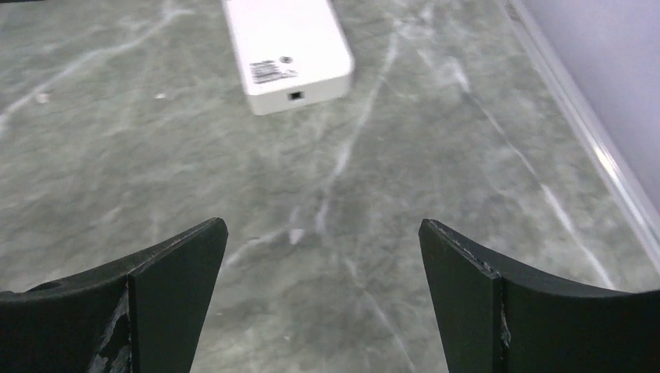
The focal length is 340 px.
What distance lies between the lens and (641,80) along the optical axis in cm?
23.3

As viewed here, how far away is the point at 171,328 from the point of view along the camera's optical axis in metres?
0.101

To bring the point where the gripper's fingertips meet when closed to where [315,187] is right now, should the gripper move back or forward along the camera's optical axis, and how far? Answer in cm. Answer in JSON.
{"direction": "forward", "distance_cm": 5.6}

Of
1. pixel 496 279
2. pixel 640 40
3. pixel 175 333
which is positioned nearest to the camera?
pixel 496 279

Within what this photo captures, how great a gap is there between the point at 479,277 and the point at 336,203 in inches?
4.69

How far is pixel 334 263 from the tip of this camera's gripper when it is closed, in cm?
4.6

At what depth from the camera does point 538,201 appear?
0.207 m

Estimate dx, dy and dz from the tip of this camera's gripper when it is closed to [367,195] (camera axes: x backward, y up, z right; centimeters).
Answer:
(-5.5, 1.2, 2.5)

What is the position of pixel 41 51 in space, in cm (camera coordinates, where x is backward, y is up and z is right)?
(-23.8, 9.5, -21.0)

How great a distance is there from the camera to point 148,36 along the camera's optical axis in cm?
24.7

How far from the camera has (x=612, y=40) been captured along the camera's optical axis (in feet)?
0.805

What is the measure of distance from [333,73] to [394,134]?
0.055 m

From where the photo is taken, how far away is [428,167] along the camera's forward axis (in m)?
0.213

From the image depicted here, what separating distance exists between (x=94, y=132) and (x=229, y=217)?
0.355ft

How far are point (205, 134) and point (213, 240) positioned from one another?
103 mm

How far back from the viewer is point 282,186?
0.205m

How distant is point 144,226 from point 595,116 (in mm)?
306

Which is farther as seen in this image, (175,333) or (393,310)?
(393,310)

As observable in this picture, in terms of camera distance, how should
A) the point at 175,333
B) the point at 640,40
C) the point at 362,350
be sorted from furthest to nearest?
the point at 640,40
the point at 362,350
the point at 175,333

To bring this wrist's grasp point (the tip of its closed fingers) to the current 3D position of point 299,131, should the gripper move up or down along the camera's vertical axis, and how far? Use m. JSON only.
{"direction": "up", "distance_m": 0.053}

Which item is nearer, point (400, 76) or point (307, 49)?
point (307, 49)

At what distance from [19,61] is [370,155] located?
9.96 inches

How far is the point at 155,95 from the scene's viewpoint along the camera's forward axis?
227mm

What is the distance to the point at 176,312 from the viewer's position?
0.104 metres

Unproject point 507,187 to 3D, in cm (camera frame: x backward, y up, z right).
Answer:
(-20.9, -0.2, 10.6)

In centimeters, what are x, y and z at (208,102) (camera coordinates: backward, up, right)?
(-22.6, 5.6, -8.5)
